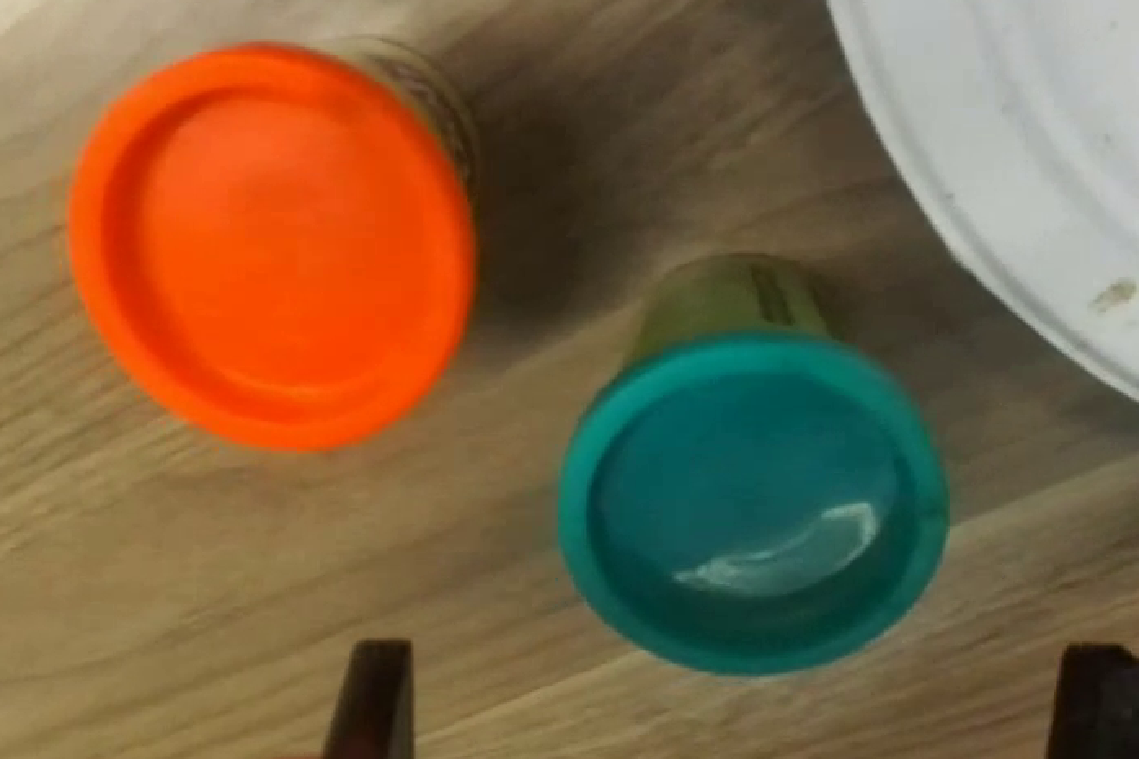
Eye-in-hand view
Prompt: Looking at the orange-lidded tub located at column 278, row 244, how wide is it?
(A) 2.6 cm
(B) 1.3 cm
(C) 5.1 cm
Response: (C) 5.1 cm

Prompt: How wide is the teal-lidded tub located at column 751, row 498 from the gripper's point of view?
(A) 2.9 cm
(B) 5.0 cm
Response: (B) 5.0 cm

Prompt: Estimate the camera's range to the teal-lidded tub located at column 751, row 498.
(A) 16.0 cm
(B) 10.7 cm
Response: (A) 16.0 cm

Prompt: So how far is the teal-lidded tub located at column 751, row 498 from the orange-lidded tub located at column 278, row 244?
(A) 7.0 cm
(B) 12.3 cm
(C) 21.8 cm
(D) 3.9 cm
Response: (A) 7.0 cm

